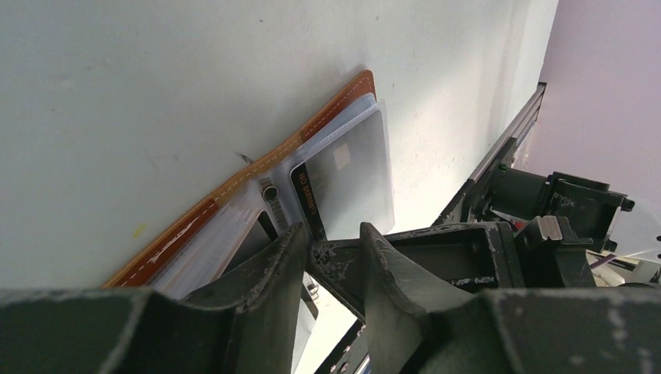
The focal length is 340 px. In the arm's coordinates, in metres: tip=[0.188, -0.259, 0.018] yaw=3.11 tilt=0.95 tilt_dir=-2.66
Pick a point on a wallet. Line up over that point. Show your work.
Wallet: pixel (317, 183)
Where the gripper would land: (311, 220)
Error right in the image ~ 0.004 m
Error up in the image ~ 0.017 m
Image right, in the arm's axes = (cos(yaw), sin(yaw)) = (cos(3.11), sin(3.11)) = (-1.000, 0.032)
Image up, in the arm's axes = (-sin(yaw), cos(yaw)) = (-0.032, -1.000)
Move = error right * image right + error up * image up = 0.004 * (-1.000, 0.032) + 0.017 * (-0.032, -1.000) = (-0.005, -0.017) m
Target = tip + move = (0.188, -0.259) + (-0.005, -0.017) = (0.183, -0.276) m
Length of the move = sqrt((-0.005)**2 + (-0.017)**2) = 0.018 m
Lined up before the move (within 0.02 m)? 0.018 < 0.02, so yes
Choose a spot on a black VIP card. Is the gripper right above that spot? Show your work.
Black VIP card: pixel (299, 173)
Where the gripper would land: (311, 220)
Error right in the image ~ -0.007 m
Error up in the image ~ 0.027 m
Image right, in the arm's axes = (cos(yaw), sin(yaw)) = (cos(3.11), sin(3.11)) = (-1.000, 0.032)
Image up, in the arm's axes = (-sin(yaw), cos(yaw)) = (-0.032, -1.000)
Move = error right * image right + error up * image up = -0.007 * (-1.000, 0.032) + 0.027 * (-0.032, -1.000) = (0.006, -0.027) m
Target = tip + move = (0.188, -0.259) + (0.006, -0.027) = (0.194, -0.286) m
Length of the move = sqrt(0.006**2 + (-0.027)**2) = 0.028 m
Lined up (within 0.02 m)? 0.028 >= 0.02, so no
